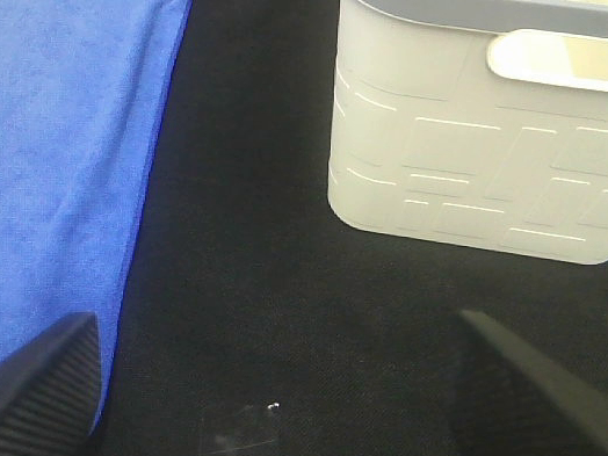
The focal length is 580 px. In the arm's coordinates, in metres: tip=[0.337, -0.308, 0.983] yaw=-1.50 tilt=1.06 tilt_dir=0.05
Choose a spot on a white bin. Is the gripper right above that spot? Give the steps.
White bin: pixel (486, 130)
Where the gripper would land: below the picture
Error right in the picture ≈ 0.132 m
Error up in the picture ≈ 0.192 m
Picture right, in the arm's axes = (cos(yaw), sin(yaw)) = (cos(-1.50), sin(-1.50)) = (0.071, -0.997)
Picture up, in the arm's axes = (-sin(yaw), cos(yaw)) = (0.997, 0.071)
Move = error right * picture right + error up * picture up = 0.132 * (0.071, -0.997) + 0.192 * (0.997, 0.071) = (0.201, -0.118) m
Goal = tip + move = (0.337, -0.308) + (0.201, -0.118) = (0.538, -0.426) m
Distance to move = sqrt(0.201^2 + (-0.118)^2) = 0.233 m
Lined up (within 0.02 m)? 0.233 >= 0.02, so no
